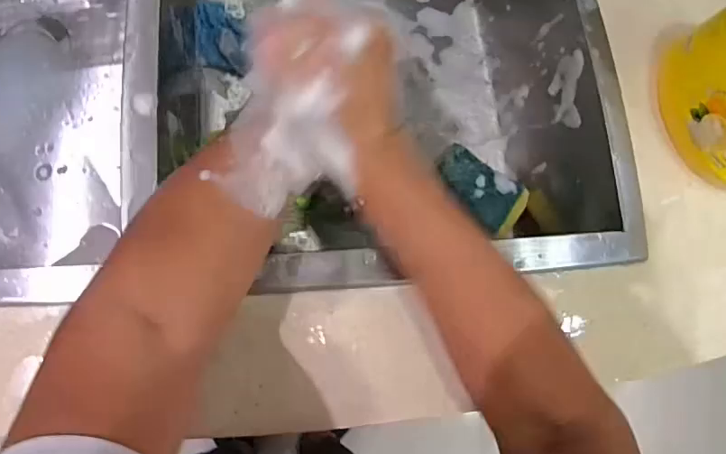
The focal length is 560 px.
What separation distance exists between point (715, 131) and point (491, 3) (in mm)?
320

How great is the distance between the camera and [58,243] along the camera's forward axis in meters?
0.532

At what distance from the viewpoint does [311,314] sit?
0.372 metres

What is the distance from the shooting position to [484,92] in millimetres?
630

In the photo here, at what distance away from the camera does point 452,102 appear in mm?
619

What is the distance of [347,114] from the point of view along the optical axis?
12.25 inches

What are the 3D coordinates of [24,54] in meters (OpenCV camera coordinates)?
(-0.399, -0.209, 0.552)

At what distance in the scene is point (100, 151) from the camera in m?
0.560

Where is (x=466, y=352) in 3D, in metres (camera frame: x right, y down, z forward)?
(0.062, 0.073, 0.319)

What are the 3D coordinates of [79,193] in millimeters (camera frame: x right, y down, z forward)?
(-306, -38, 547)

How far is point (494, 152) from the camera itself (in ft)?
2.031

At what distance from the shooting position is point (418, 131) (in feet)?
2.007

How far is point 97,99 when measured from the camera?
567 millimetres

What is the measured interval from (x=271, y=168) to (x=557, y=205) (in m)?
0.367
